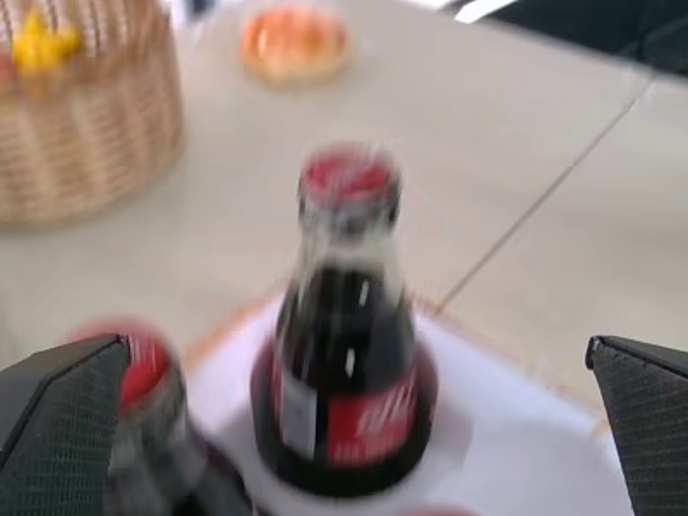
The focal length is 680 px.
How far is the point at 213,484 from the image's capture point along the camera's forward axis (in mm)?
162

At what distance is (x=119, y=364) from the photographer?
0.10m

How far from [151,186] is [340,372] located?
0.31 m

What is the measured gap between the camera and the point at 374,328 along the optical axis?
0.655 feet

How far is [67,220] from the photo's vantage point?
43.1 centimetres

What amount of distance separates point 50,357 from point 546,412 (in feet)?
0.59

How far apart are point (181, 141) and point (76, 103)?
10.6cm

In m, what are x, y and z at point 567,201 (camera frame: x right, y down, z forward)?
(0.151, -0.038, 0.478)

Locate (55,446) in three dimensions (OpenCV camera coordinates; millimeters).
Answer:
(-32, 21, 72)

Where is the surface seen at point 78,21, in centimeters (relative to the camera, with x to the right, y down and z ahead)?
(-20.3, -18.1, 51.5)

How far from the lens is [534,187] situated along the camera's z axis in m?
0.49

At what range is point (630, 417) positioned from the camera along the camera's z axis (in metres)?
0.09

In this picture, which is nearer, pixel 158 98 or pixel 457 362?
pixel 457 362

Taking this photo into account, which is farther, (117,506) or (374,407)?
(374,407)

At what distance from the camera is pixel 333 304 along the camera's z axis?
0.643 feet

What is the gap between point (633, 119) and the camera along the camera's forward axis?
0.56 meters

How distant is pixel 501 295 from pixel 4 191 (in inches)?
12.05

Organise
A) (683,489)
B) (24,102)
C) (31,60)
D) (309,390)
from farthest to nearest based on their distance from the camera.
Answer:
(31,60) > (24,102) > (309,390) > (683,489)

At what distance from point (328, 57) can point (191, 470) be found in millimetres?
466

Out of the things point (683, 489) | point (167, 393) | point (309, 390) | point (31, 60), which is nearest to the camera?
point (683, 489)

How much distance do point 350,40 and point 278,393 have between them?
0.45 m

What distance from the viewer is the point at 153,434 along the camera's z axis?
13.6cm

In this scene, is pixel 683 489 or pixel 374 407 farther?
pixel 374 407
